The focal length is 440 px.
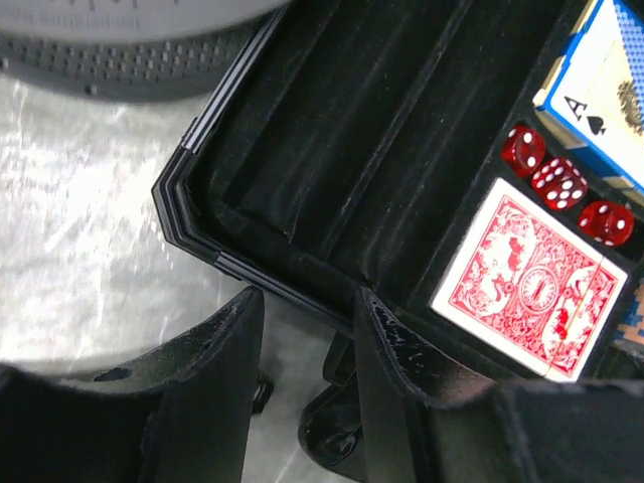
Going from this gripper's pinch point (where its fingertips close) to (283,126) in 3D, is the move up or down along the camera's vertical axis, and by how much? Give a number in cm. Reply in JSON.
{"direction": "up", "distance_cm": 6.2}

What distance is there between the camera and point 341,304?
17.2 cm

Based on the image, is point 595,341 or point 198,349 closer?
point 198,349

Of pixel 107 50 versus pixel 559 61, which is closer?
pixel 107 50

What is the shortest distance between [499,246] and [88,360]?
17.8 cm

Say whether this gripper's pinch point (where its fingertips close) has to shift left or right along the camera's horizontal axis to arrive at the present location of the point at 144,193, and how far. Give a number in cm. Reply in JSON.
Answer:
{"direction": "left", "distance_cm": 6.7}

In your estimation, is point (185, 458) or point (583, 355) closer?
point (185, 458)

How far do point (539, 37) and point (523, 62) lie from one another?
1.5cm

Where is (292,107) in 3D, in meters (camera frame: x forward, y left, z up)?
(0.165, 0.011, 0.051)

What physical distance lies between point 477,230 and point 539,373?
0.075 metres

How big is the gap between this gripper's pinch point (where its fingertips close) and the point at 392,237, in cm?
4.9

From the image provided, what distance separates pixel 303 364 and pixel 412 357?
0.120 metres

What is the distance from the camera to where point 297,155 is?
0.545 ft

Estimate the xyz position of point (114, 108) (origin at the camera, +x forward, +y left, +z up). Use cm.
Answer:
(17.1, 8.2, 5.2)

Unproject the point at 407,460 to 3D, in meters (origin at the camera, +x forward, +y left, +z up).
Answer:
(0.057, -0.011, -0.029)

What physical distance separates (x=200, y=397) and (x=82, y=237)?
12.4cm

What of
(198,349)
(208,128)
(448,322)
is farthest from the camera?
(448,322)

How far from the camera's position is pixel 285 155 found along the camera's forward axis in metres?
0.165

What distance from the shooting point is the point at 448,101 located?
7.19 inches

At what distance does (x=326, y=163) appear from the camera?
0.169 meters

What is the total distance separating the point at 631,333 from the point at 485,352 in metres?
0.082

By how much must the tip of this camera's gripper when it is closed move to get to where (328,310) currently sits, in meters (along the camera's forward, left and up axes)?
(0.018, -0.007, -0.008)

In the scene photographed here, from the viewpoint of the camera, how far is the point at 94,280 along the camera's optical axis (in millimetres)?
172

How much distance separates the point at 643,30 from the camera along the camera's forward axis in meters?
0.200

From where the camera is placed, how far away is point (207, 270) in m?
0.184

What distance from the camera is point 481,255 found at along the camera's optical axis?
18.6cm

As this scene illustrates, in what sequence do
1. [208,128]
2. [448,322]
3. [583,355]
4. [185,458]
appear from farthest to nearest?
[583,355] > [448,322] > [208,128] > [185,458]
